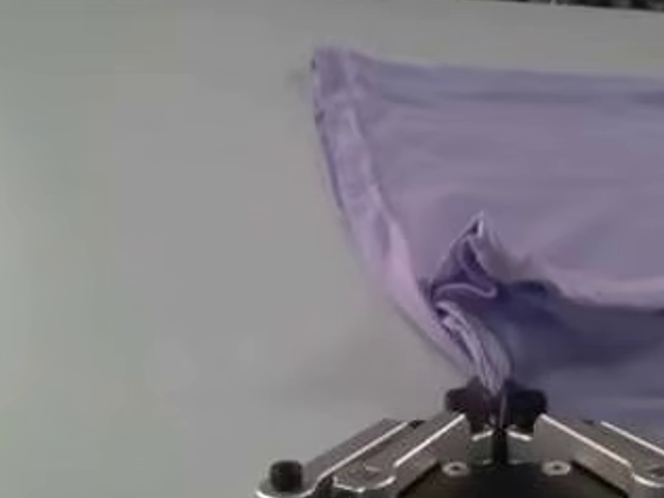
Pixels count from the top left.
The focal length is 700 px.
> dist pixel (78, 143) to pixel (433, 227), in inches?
6.9 inches
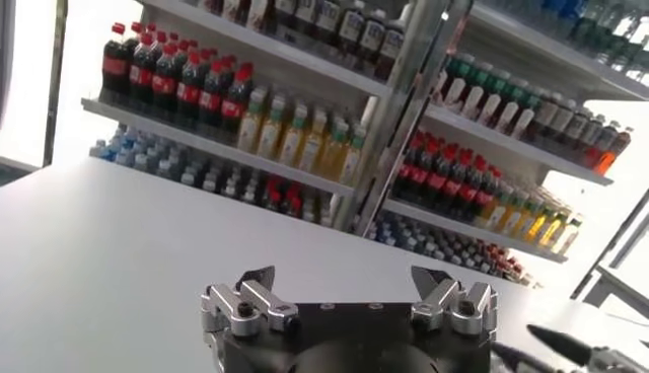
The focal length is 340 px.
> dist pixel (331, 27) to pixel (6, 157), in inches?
69.5 inches
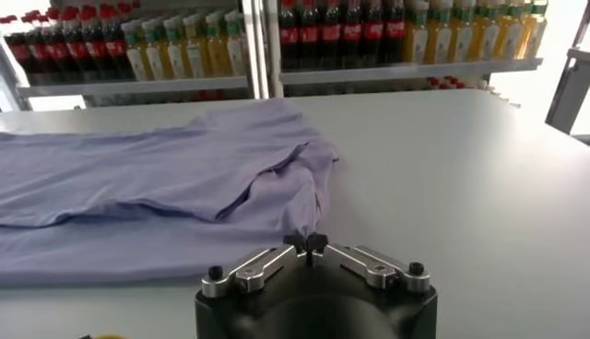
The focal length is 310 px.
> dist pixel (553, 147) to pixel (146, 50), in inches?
46.1 inches
